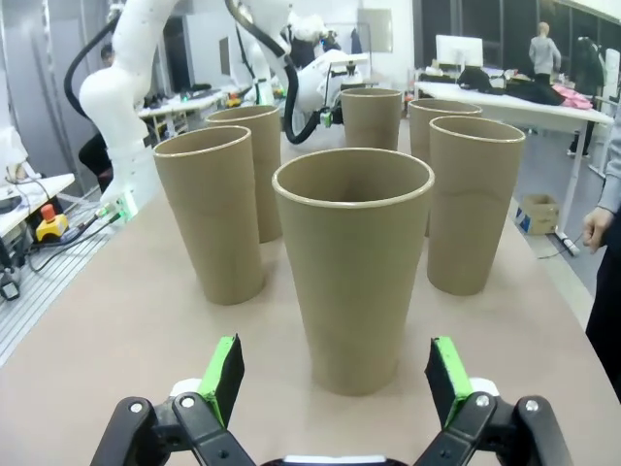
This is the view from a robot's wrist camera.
* **camera distance the spot at 595,201 minus the spot at 470,166:** 2.24 meters.
* **the spot at 261,401 or the spot at 470,407 farther away:** The spot at 261,401.
* **the spot at 506,100 camera distance:** 1.47 meters.
* **the spot at 584,323 depth from viewpoint:** 1.34 meters.
* **camera range to the spot at 553,271:** 1.72 meters.
* **est. distance the spot at 470,407 to the spot at 584,323:** 1.87 meters.
